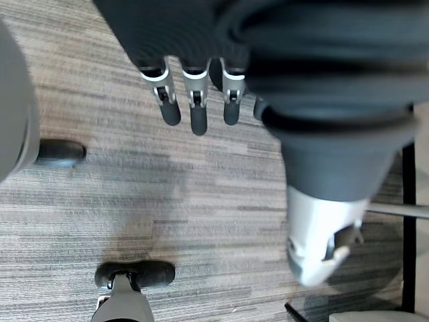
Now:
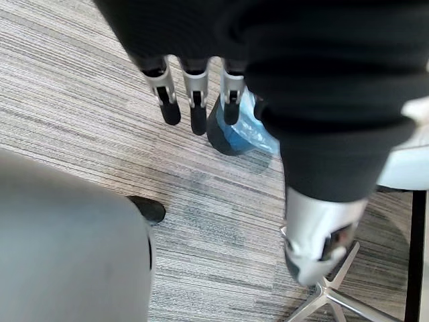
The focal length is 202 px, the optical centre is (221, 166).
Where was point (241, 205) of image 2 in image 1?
[256, 142]
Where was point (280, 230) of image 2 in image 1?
hidden
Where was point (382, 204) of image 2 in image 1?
hidden
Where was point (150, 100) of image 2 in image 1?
hidden
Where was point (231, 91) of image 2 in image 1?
on the gripper
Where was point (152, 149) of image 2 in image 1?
hidden
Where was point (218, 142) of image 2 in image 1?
hidden
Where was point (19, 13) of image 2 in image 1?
out of view
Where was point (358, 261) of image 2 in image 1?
hidden
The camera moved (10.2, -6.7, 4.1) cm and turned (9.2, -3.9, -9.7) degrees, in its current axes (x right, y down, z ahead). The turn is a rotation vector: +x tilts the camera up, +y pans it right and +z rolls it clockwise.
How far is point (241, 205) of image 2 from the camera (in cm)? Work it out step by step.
Match in image 1: (256, 142)
Lens distortion: small
Corrected for the turn = (256, 142) rotated by (-9.2, 3.9, 9.7) degrees = (271, 182)
Parallax in x = 271 - 241 = 30 px
Pixels from centre = 271 - 221 = 50 px
Depth = (focal length · move right - pixels from centre · move ahead) / parallax = (202 · 10.2 - 50 · 4.1) / 30 = (2060.4 - 205) / 30 = 1855.4 / 30 = 61.8 cm
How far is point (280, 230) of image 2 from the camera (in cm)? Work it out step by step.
Match in image 1: hidden, so can't triangulate
Depth ≈ 66.0 cm
